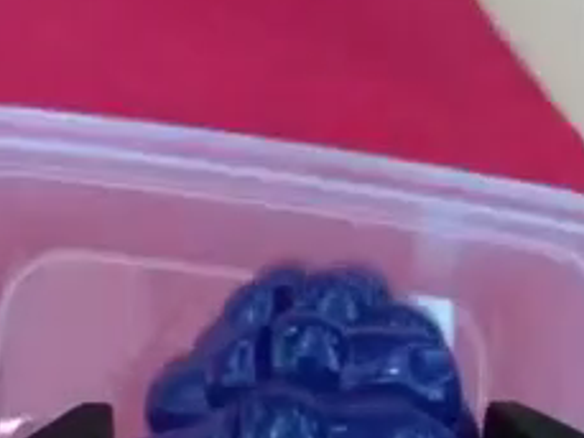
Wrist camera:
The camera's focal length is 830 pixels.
**Question:** Quick one: depth of the spot at 350,230, in cm? Number only.
**Answer:** 19.2

**Question:** Quick one: depth of the spot at 355,329, in cm? Number only.
**Answer:** 10.1

**Question:** Quick one: depth of the spot at 149,332, in cm? Number only.
**Answer:** 21.4

**Question:** Quick one: depth of the spot at 498,62, in cm? Number only.
**Answer:** 24.2

